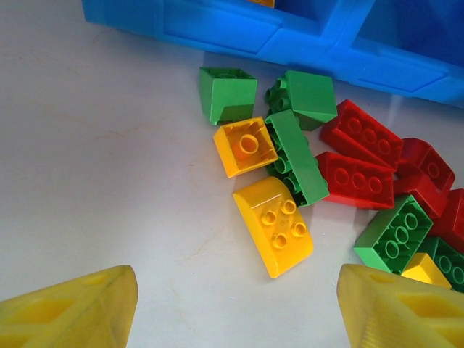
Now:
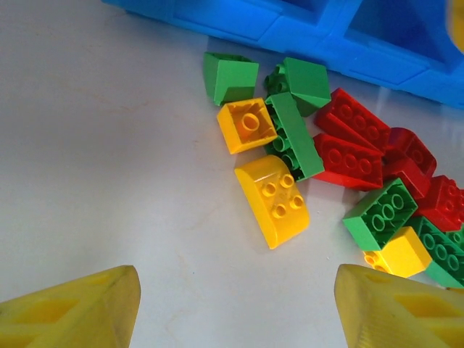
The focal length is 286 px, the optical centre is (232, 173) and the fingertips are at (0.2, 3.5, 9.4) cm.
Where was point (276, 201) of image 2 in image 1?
[277, 230]
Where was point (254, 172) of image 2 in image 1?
[253, 198]
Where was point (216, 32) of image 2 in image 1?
[211, 47]
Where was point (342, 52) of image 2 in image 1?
[350, 62]
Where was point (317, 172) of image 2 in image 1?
[320, 198]
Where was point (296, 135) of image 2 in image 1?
[297, 157]
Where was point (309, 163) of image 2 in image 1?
[312, 188]
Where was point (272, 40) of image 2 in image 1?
[273, 52]
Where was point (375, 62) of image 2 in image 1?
[387, 72]
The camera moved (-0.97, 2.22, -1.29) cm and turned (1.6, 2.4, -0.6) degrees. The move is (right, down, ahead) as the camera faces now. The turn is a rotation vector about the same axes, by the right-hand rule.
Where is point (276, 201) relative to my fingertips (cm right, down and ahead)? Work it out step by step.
Same point in image 1: (277, 230)
Lens distortion: small
Corrected for the turn = (277, 230) rotated by (-1.6, -2.4, 0.6) degrees = (264, 238)
Parallax in y = 238 - 201 = 37 px
Pixels from centre = 238 - 173 = 65 px
Depth = (focal length * move down - pixels from centre * move ahead) / parallax = (286 * 2.22 - 65 * (-1.29)) / 37 = (634.92 - (-83.85)) / 37 = 718.77 / 37 = 19.4 cm
Right of the camera = (x - centre x) * depth / focal length = (276 - 232) * 19.4 / 286 = 3.0 cm
Down from the camera = (y - centre y) * depth / focal length = (201 - 173) * 19.4 / 286 = 1.9 cm
From the fingertips = (right, down, depth) - fingertips = (3.0, 1.9, 19.4) - (0.2, 3.5, 9.4) = (2.8, -1.6, 10.0) cm
Between the fingers? no
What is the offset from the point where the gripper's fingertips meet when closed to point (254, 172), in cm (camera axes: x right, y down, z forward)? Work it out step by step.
Same point in image 1: (253, 198)
Lens distortion: small
Corrected for the turn = (253, 198) rotated by (-1.6, -2.4, 0.6) degrees = (241, 206)
Parallax in y = 206 - 172 = 34 px
Pixels from centre = 206 - 173 = 33 px
Depth = (focal length * move down - pixels from centre * move ahead) / parallax = (286 * 2.22 - 33 * (-1.29)) / 34 = (634.92 - (-42.57)) / 34 = 677.49 / 34 = 19.9 cm
Right of the camera = (x - centre x) * depth / focal length = (254 - 232) * 19.9 / 286 = 1.5 cm
Down from the camera = (y - centre y) * depth / focal length = (172 - 173) * 19.9 / 286 = -0.1 cm
From the fingertips = (right, down, depth) - fingertips = (1.5, -0.1, 19.9) - (0.2, 3.5, 9.4) = (1.3, -3.6, 10.5) cm
Between the fingers? no
